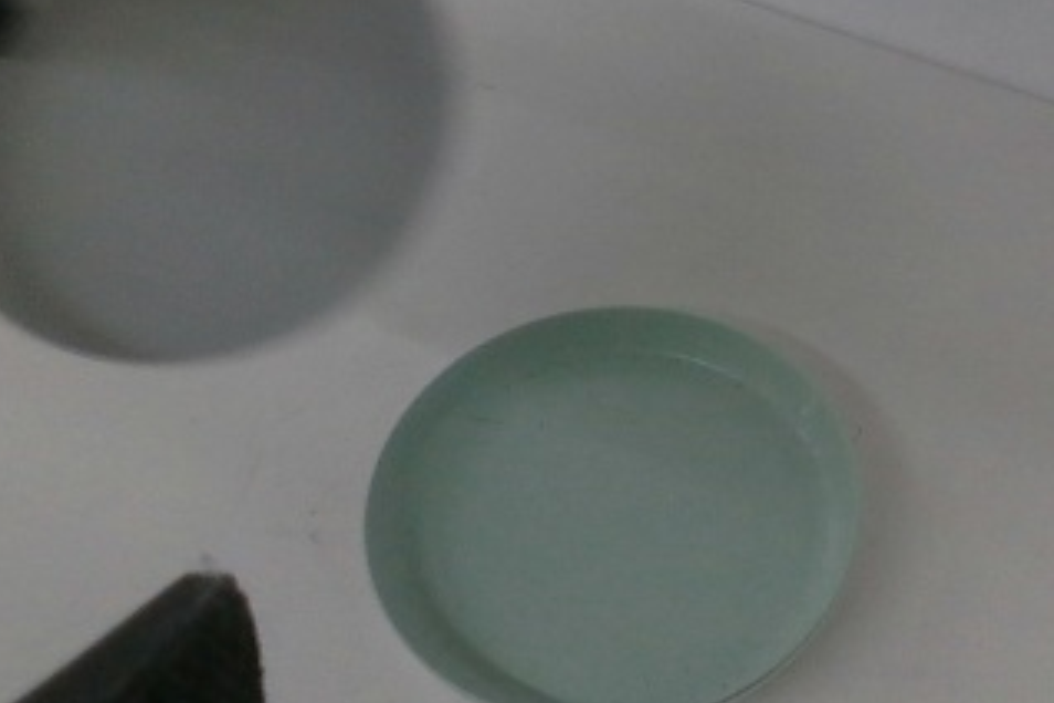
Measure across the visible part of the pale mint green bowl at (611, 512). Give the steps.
Actual span ≈ 18.5 cm
Opposite edges: (366, 520), (856, 520)
Apparent span = 856 - 366 = 490 px
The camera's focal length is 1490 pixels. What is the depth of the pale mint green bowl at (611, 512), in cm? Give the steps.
Depth = focal length · actual span / apparent span = 1490 · 18.5 / 490 = 56.3 cm
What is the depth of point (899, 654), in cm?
53.5
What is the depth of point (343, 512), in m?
0.593
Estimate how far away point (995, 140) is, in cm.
70.2
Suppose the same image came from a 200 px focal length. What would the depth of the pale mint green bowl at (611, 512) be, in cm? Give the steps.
Depth = focal length · actual span / apparent span = 200 · 18.5 / 490 = 7.6 cm
